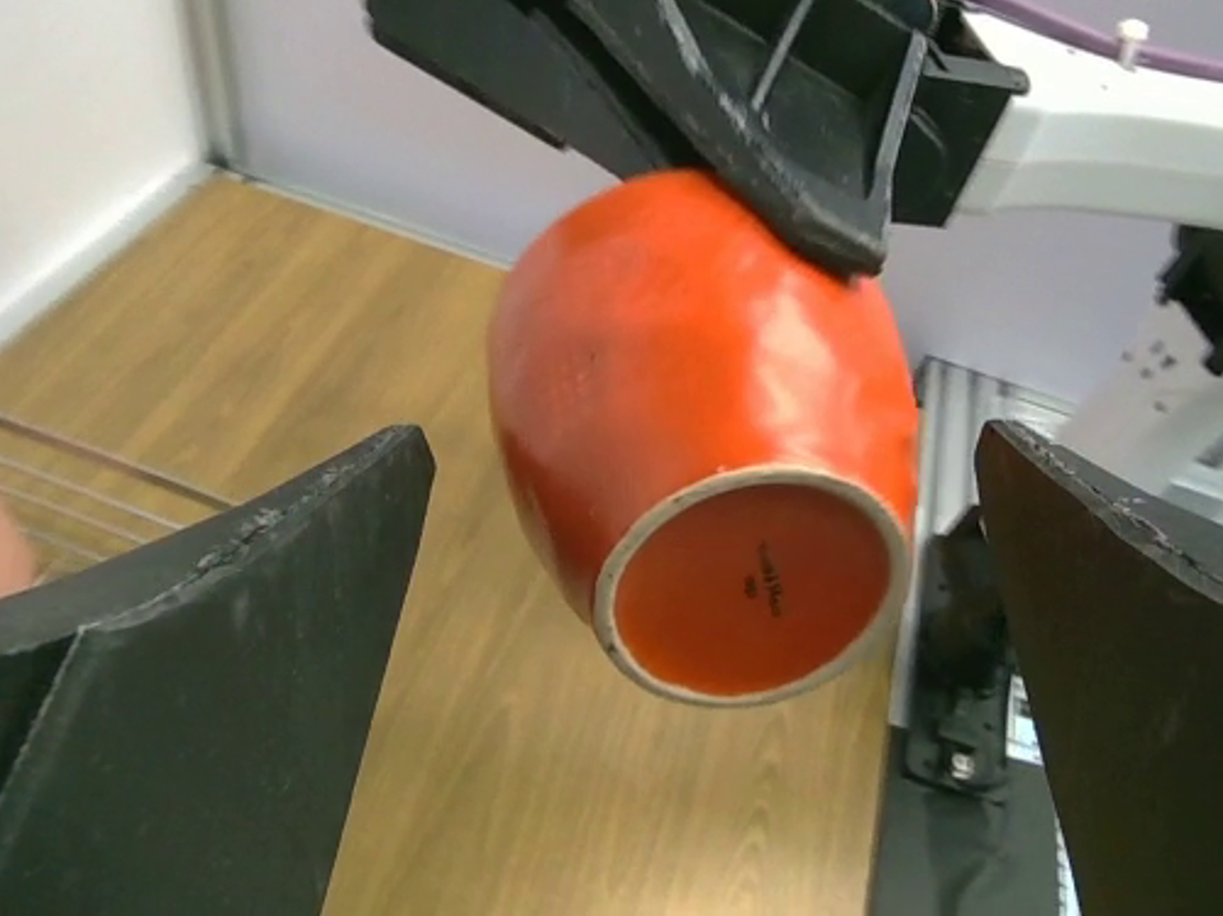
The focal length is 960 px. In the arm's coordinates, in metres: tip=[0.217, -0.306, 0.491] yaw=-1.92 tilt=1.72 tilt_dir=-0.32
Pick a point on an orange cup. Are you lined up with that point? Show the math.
Orange cup: at (706, 416)
Where the gripper would land if lowered vertically: (699, 449)
Gap right in the picture ≈ -0.005 m
Gap up in the picture ≈ -0.023 m, after correcting for the viewing angle (in raw pixels, the point is above the landing spot)
Picture right, in the arm's axes = (cos(yaw), sin(yaw)) = (cos(-1.92), sin(-1.92)) = (-0.342, -0.940)
Picture up, in the arm's axes = (-sin(yaw), cos(yaw)) = (0.940, -0.342)
Move = gap right · picture right + gap up · picture up = -0.005 · (-0.342, -0.940) + (-0.023) · (0.940, -0.342) = (-0.020, 0.013) m
Target = tip + move = (0.217, -0.306) + (-0.020, 0.013) = (0.197, -0.293) m
Length of the move = √((-0.020)² + 0.013²) = 0.024 m
Lined up (within 0.02 m)? 0.024 ≥ 0.02, so no
